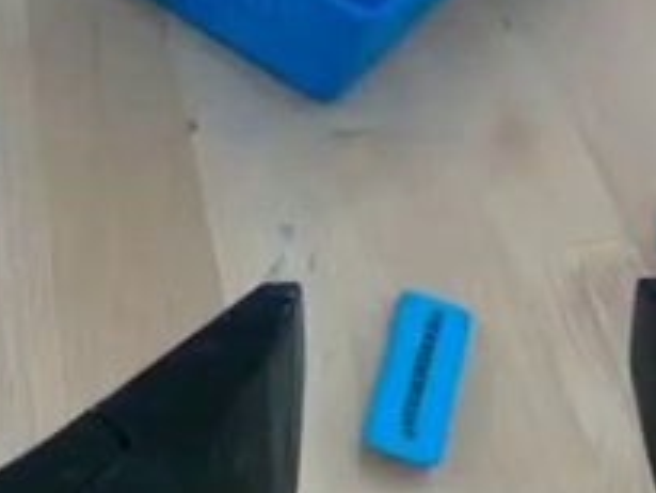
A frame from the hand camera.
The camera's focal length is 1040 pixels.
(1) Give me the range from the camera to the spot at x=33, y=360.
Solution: 28.6 centimetres
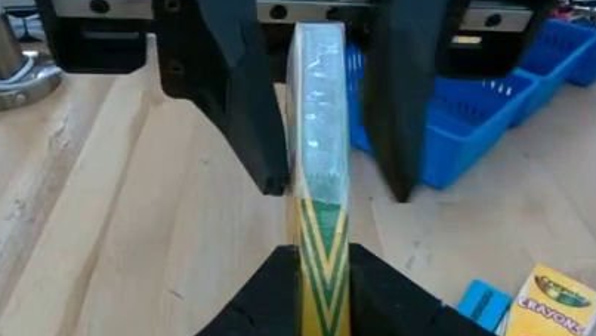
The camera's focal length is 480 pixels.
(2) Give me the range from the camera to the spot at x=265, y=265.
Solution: 9.2 centimetres
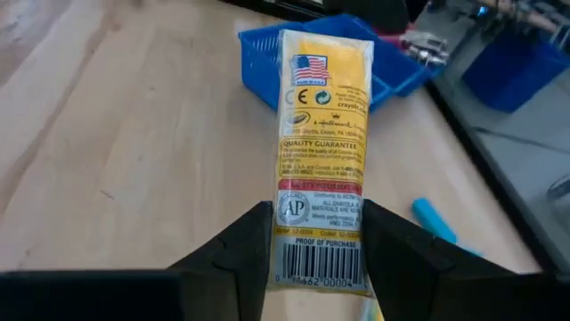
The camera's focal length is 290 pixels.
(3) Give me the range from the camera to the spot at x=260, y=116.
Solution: 32.3 centimetres
